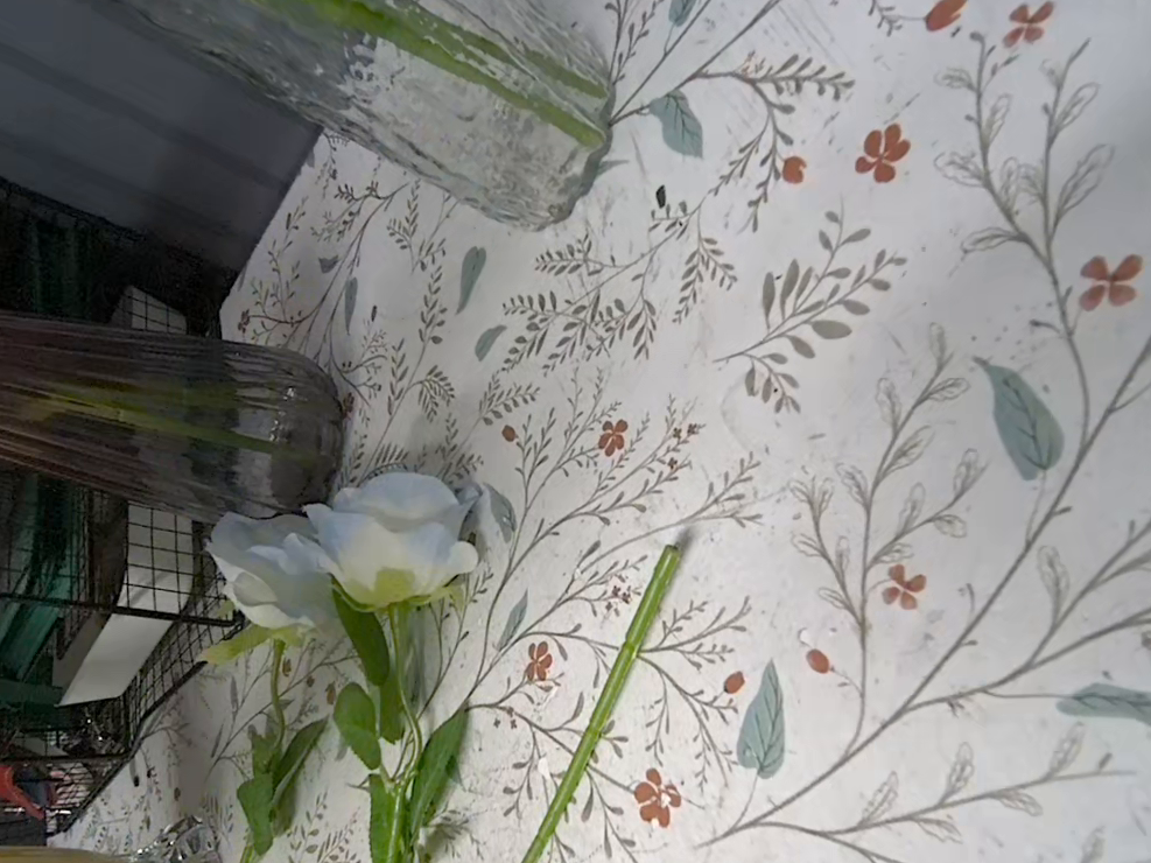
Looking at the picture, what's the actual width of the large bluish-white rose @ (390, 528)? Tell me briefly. Something like 6.4 cm.
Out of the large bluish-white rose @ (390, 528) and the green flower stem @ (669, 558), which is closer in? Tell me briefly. the green flower stem
